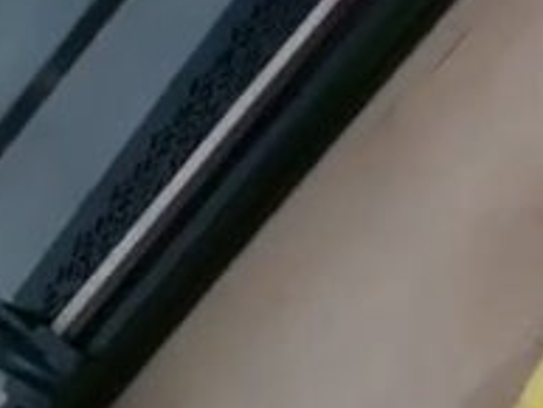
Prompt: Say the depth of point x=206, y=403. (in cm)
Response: 29.0 centimeters.

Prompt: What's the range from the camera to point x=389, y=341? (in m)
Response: 0.259 meters.

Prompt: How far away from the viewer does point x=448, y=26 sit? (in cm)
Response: 28.7 centimeters.

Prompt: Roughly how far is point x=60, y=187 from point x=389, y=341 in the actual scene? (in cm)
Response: 161.8 centimeters.

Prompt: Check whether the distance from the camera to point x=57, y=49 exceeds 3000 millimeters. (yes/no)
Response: No.

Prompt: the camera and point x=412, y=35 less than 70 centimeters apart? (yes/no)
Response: Yes.

